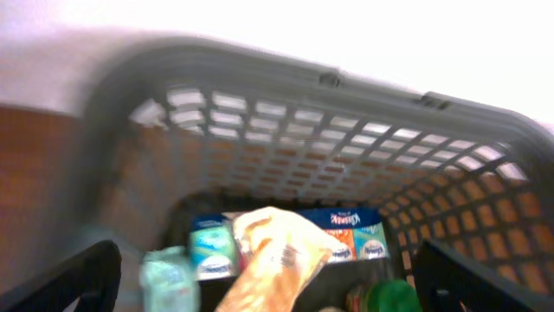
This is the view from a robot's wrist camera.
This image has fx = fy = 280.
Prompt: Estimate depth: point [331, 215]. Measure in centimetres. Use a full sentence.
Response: Relative to the camera, point [331, 215] sits at a depth of 38.5 cm.

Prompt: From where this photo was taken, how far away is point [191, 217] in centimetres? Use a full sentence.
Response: In this image, the depth of point [191, 217] is roughly 34.3 cm.

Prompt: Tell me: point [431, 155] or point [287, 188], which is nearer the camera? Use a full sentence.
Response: Between point [431, 155] and point [287, 188], the lens is nearest to point [431, 155].

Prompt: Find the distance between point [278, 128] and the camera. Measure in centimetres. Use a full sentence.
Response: The camera depth at point [278, 128] is 27.7 cm.

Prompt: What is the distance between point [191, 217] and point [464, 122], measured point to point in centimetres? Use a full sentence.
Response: Point [191, 217] and point [464, 122] sit about 31.3 cm from each other.

